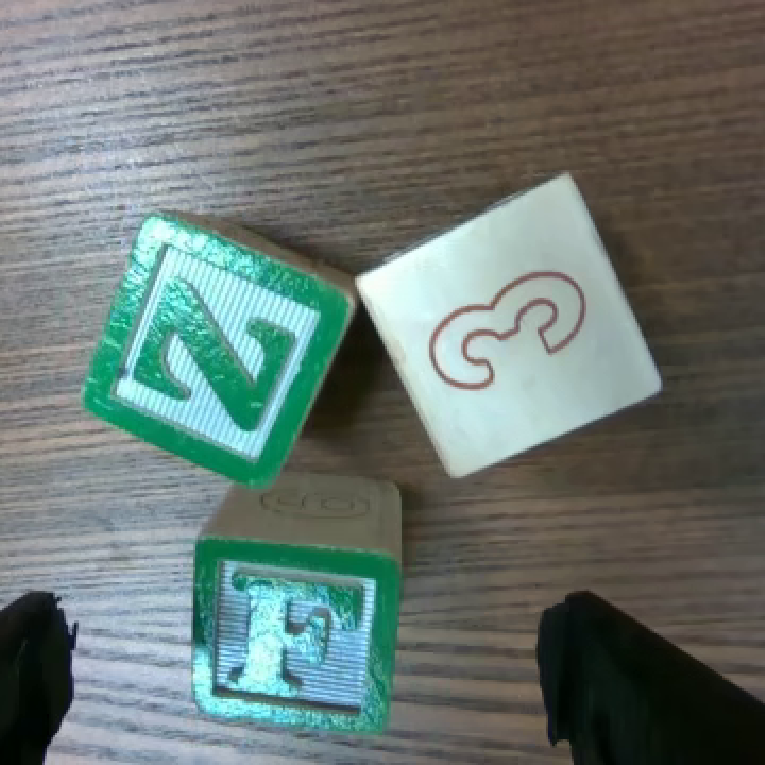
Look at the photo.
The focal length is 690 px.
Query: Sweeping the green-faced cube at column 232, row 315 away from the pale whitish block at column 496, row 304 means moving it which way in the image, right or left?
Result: left
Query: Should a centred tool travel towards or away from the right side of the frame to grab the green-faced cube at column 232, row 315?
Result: away from
